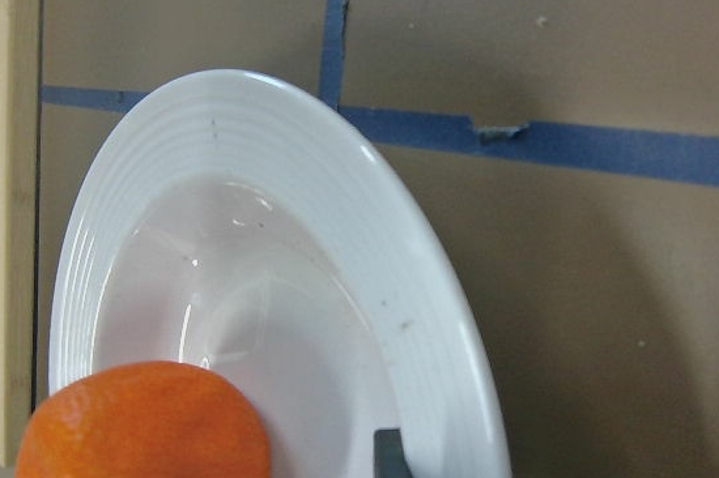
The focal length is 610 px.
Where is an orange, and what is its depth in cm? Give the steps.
Pixel: (144, 465)
Edges: (17, 462), (269, 462)
Apparent size = 269 - 17 = 252 px
True size ≈ 7.3 cm
Distance from the camera = focal length × true size / apparent size = 610 × 7.3 / 252 = 17.7 cm
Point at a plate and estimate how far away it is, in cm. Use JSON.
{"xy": [246, 242], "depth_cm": 19.3}
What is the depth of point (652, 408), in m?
0.133
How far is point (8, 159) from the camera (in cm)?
35.9
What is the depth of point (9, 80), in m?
0.348
